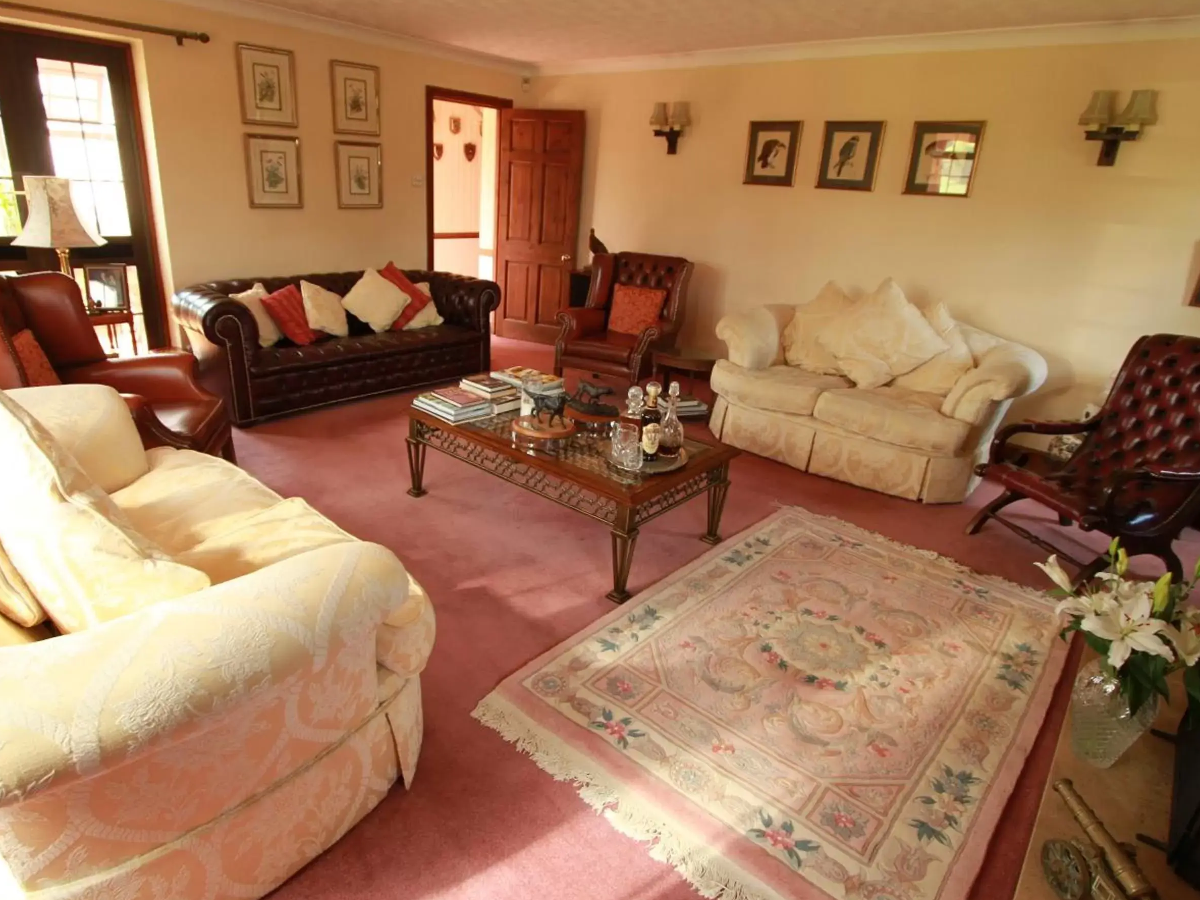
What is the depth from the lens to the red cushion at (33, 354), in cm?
293.9
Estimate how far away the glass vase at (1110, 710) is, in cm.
160.8
